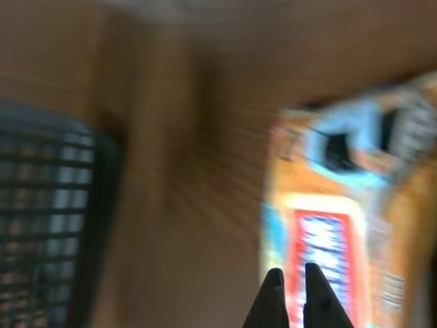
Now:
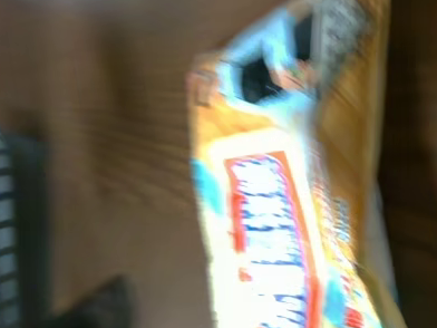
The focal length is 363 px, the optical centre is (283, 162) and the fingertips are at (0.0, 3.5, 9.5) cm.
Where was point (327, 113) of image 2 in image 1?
[396, 198]
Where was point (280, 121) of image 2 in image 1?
[352, 192]
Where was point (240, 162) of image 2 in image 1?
[308, 216]
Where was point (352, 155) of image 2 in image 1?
[413, 239]
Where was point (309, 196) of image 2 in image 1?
[366, 263]
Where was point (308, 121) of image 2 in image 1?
[378, 200]
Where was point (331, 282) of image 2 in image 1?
out of view
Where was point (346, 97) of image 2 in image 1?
[415, 189]
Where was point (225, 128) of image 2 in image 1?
[300, 184]
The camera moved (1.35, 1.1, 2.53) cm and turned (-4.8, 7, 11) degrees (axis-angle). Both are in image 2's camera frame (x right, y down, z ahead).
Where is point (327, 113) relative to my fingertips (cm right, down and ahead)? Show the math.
Same point in image 1: (396, 198)
Lens distortion: small
Without the rotation = (396, 198) rotated by (4.8, -7, -11) degrees = (351, 150)
Disparity in y = 150 − 113 = 37 px
Pixels from centre = 150 − 162 = -12 px
Depth = (focal length × move down − pixels from centre × move ahead) ÷ disparity = (363 × 1.1 − (-12) × 2.53) ÷ 37 = (399.3 − (-30.36)) ÷ 37 = 429.66 ÷ 37 = 11.6 cm
Right of the camera = (x − centre x) × depth ÷ focal length = (327 − 283) × 11.6 ÷ 363 = 1.4 cm
Down from the camera = (y − centre y) × depth ÷ focal length = (113 − 162) × 11.6 ÷ 363 = -1.6 cm
From the fingertips = (right, down, depth) − fingertips = (1.4, -1.6, 11.6) − (0.0, 3.5, 9.5) = (1.4, -5.1, 2.1) cm
Between the fingers? no
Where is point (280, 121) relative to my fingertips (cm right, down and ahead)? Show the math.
Same point in image 1: (352, 192)
Lens distortion: small
Without the rotation = (352, 192) rotated by (4.8, -7, -11) degrees = (308, 152)
Disparity in y = 152 − 121 = 31 px
Pixels from centre = 152 − 162 = -10 px
Depth = (focal length × move down − pixels from centre × move ahead) ÷ disparity = (363 × 1.1 − (-10) × 2.53) ÷ 31 = (399.3 − (-25.3)) ÷ 31 = 424.6 ÷ 31 = 13.7 cm
Right of the camera = (x − centre x) × depth ÷ focal length = (280 − 283) × 13.7 ÷ 363 = -0.1 cm
Down from the camera = (y − centre y) × depth ÷ focal length = (121 − 162) × 13.7 ÷ 363 = -1.5 cm
From the fingertips = (right, down, depth) − fingertips = (-0.1, -1.5, 13.7) − (0.0, 3.5, 9.5) = (-0.1, -5.0, 4.2) cm
Between the fingers? no
